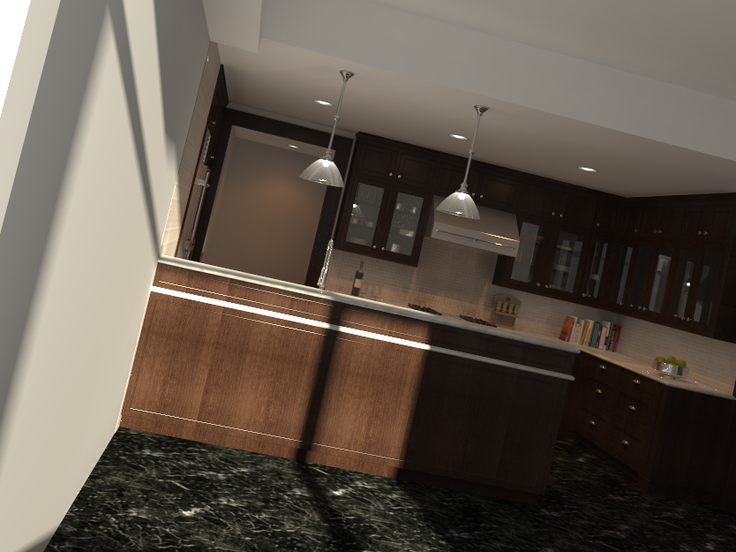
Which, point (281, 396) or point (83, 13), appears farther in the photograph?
point (281, 396)

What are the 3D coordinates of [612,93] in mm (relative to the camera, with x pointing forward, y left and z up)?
(5205, -1662, 1236)

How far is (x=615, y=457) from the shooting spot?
7245 millimetres

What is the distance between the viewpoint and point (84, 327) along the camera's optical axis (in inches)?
111

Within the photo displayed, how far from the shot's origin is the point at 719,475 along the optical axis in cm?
672

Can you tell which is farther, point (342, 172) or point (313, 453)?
point (342, 172)

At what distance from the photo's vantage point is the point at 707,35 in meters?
4.19

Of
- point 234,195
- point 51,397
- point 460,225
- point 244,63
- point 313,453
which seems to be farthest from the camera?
point 234,195

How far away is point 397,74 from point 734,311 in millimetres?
3699

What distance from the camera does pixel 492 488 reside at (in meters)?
5.44

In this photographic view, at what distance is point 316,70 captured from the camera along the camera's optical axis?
544cm

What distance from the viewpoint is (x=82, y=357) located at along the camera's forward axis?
2952mm

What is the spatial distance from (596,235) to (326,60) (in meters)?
4.55

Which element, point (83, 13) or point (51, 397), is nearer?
point (83, 13)

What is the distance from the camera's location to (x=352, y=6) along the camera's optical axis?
489 centimetres

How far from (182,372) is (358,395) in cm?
114

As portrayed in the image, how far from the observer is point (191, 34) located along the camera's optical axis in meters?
3.73

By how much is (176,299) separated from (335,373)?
3.69 ft

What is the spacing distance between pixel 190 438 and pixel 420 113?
3032mm

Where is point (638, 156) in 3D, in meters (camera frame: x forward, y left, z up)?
(6.01, -2.10, 0.92)

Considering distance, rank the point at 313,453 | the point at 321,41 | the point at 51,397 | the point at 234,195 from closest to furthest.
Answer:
the point at 51,397 < the point at 321,41 < the point at 313,453 < the point at 234,195

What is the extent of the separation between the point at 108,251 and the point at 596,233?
659cm

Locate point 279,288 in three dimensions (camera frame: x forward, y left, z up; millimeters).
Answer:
(5018, 568, -76)
